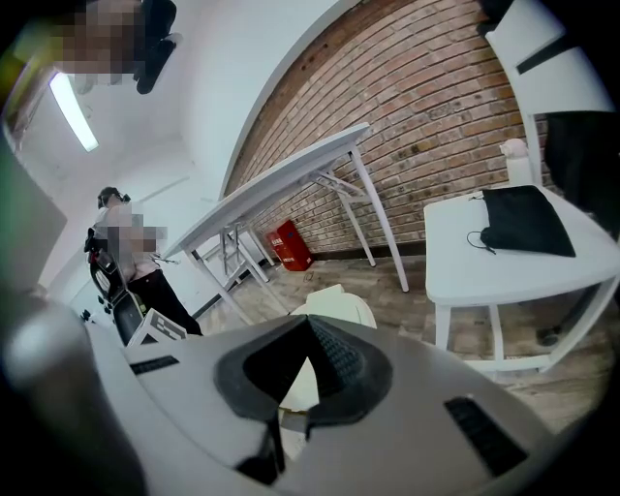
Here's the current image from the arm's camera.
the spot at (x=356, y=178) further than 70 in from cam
Nope.
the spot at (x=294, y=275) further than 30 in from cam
Yep.
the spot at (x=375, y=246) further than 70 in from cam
Nope.
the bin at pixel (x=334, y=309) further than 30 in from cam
Nope.
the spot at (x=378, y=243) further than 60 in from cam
Nope.
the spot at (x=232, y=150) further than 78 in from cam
Nope.
